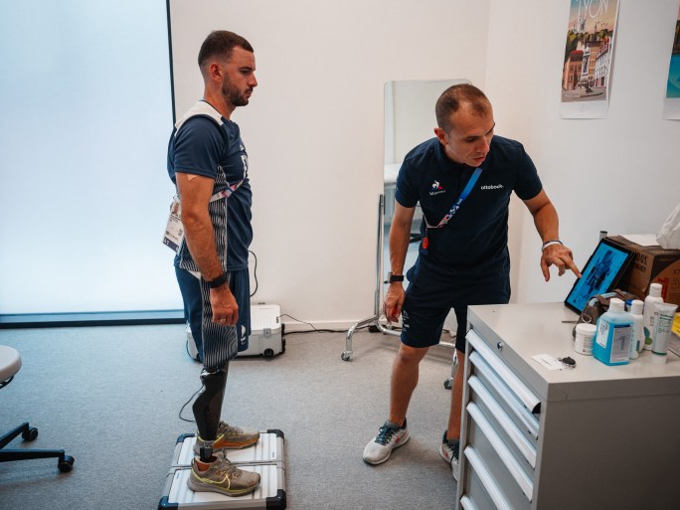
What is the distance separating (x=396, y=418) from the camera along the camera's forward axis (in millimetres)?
2316

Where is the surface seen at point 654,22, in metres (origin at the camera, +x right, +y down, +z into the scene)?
(1.01, -0.75, 1.89)

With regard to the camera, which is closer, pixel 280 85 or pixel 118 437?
pixel 118 437

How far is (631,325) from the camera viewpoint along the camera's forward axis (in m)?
1.29

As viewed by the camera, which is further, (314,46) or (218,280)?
(314,46)

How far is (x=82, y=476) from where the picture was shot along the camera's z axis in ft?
7.15

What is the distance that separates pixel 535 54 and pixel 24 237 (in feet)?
10.2

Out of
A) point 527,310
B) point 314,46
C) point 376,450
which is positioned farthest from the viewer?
point 314,46

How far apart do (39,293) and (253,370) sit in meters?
1.63

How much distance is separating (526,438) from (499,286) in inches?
30.5

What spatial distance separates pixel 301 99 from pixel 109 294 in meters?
1.75

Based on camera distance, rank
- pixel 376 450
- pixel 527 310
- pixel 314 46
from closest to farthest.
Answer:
pixel 527 310, pixel 376 450, pixel 314 46

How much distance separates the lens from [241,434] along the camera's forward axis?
2.28m

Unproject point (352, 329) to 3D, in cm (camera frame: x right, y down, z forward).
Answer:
(7, 40, 313)

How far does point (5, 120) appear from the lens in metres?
3.44

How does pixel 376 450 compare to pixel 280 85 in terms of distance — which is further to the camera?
pixel 280 85

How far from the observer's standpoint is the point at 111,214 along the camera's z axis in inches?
142

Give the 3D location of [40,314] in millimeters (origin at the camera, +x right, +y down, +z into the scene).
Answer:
(-1914, 381, 3749)

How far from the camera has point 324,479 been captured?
2.15m

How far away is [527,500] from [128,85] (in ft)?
10.2

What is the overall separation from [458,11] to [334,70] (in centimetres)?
75

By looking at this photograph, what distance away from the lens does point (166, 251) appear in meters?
3.65

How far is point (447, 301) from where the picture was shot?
206 centimetres
